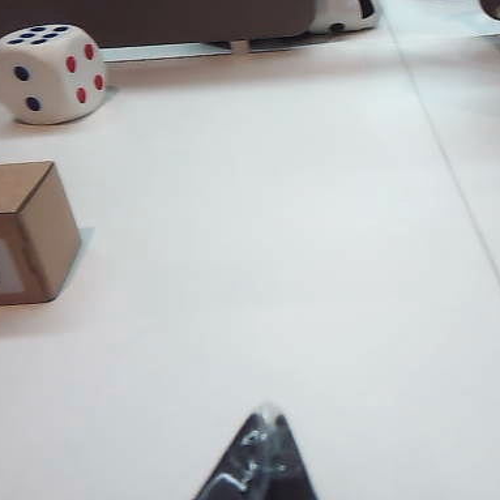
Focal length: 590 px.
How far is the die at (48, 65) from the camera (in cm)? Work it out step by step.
True size ~ 10.2 cm
Edge pixels: (48, 25), (48, 123)
Size in pixels = 123 - 25 = 98 px
Distance from the camera = focal length * true size / size in pixels = 590 * 10.2 / 98 = 61.4 cm
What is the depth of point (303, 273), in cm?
37.7
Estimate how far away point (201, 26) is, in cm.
72.1
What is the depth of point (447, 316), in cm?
33.7
